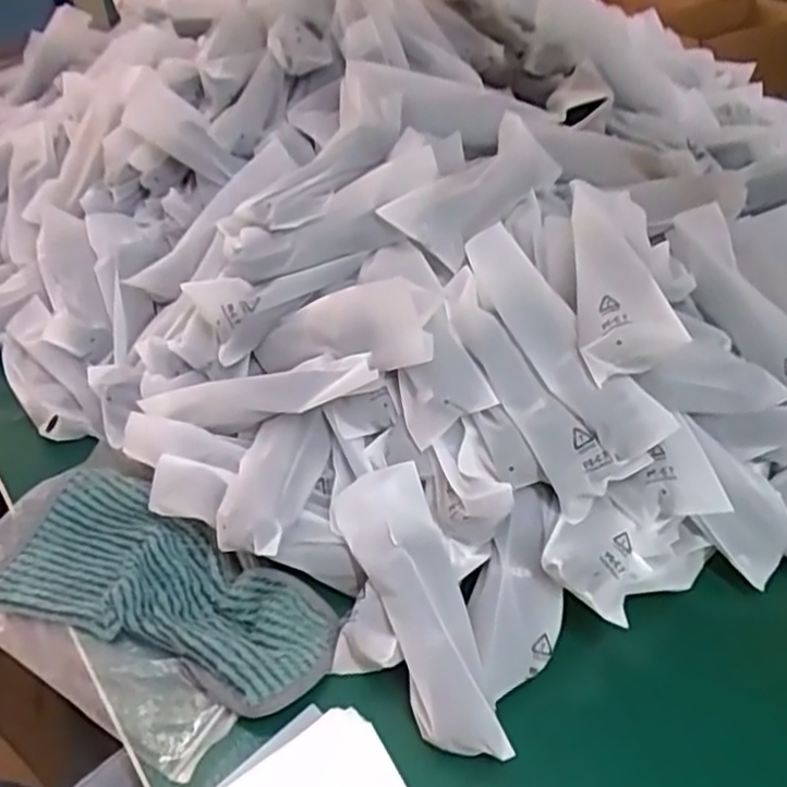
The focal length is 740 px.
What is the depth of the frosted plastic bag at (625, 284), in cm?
42.7
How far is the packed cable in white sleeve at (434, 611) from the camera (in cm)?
38.3
